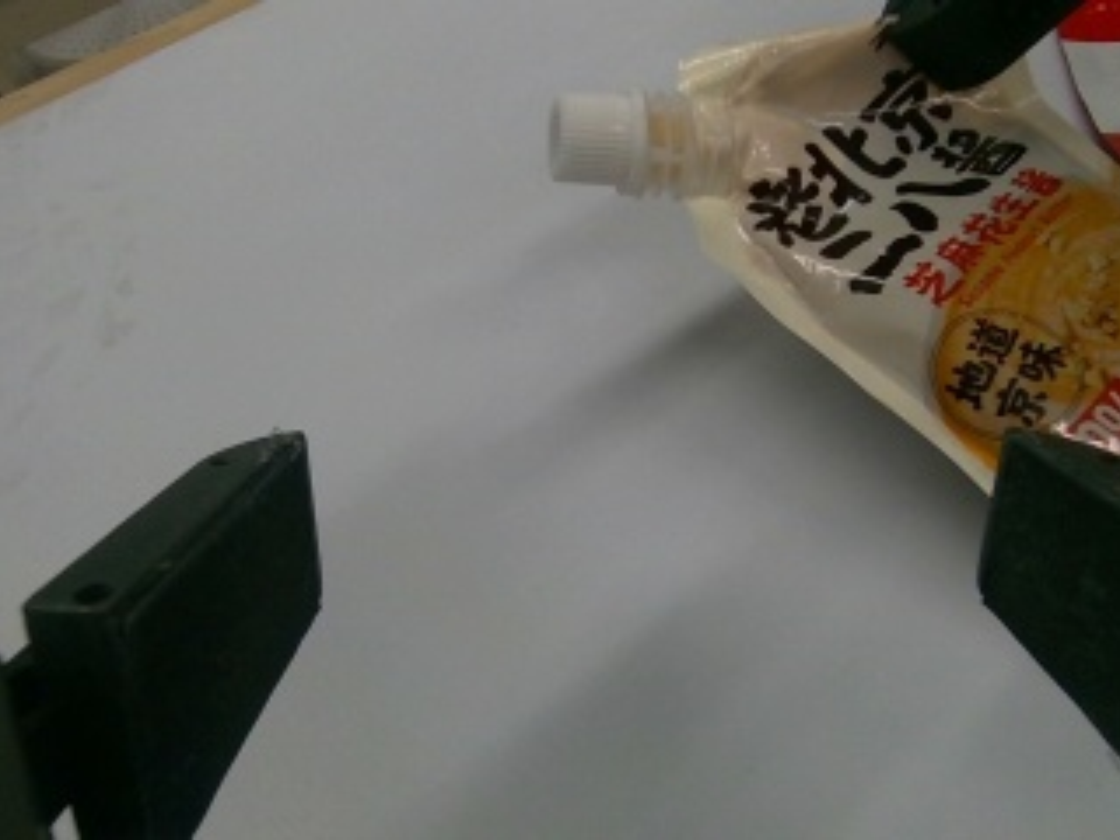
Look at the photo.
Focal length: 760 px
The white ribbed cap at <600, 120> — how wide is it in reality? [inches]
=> 0.7 inches
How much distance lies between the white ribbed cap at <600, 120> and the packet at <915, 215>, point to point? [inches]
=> 2.6 inches
